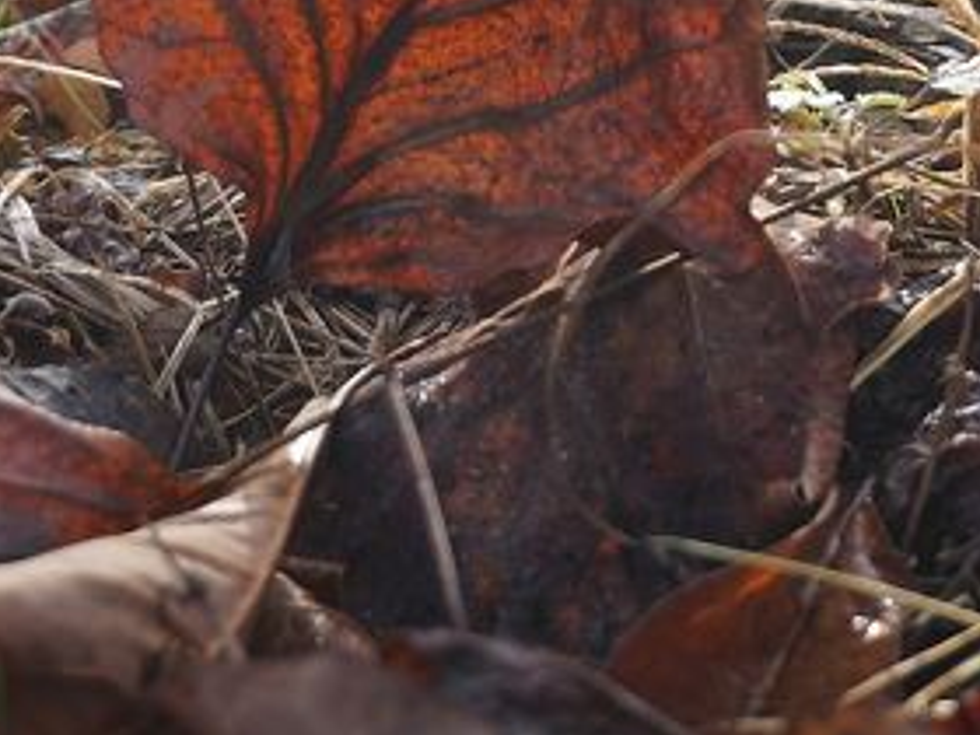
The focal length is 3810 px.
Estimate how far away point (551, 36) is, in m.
0.425
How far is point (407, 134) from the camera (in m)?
0.430
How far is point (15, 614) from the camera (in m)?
0.363
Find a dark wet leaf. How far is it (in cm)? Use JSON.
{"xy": [603, 449], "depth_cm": 41.9}
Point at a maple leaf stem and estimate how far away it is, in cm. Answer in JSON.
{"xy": [229, 330], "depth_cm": 43.8}
